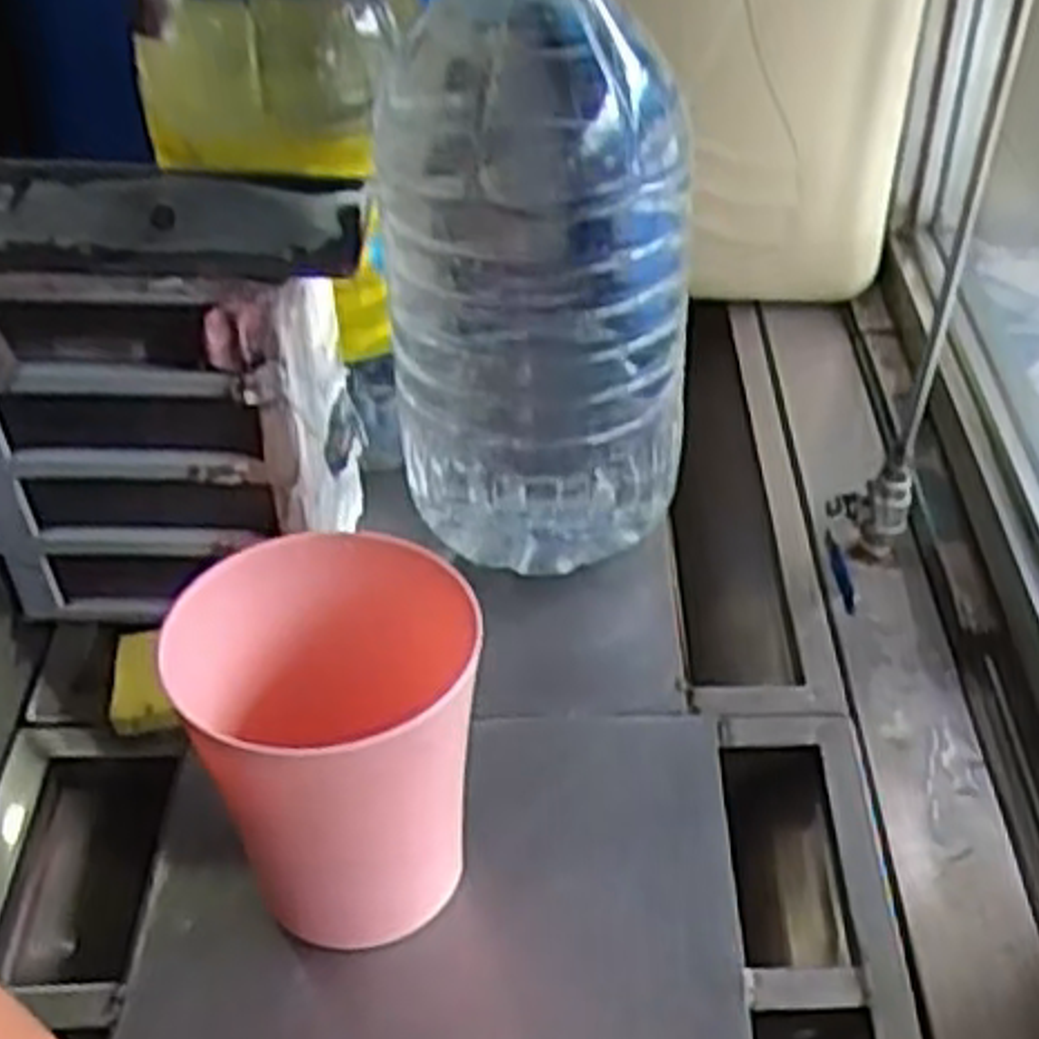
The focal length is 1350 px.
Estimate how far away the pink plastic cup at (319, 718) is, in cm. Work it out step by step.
Edge pixels: (319, 533), (322, 949)
Actual span ≈ 21.6 cm
Span in pixels = √((322 - 319)² + (949 - 533)²) = 416 px
Distance = focal length × actual span / span in pixels = 1350 × 21.6 / 416 = 70.1 cm
